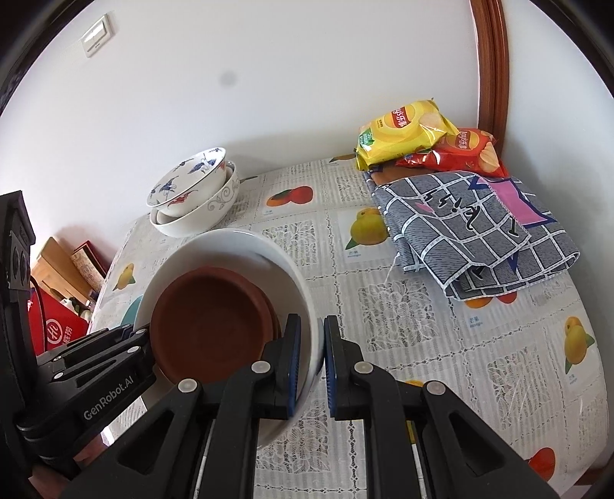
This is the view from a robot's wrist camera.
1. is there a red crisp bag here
yes
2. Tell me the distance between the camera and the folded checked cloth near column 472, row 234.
23.8cm
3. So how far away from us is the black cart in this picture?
not visible
